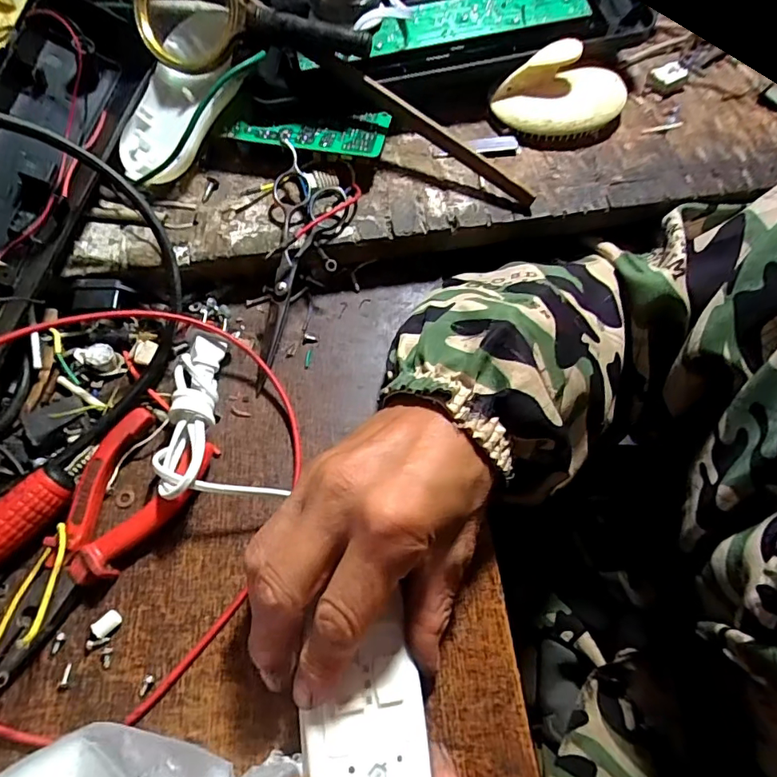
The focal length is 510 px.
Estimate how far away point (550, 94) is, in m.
0.32
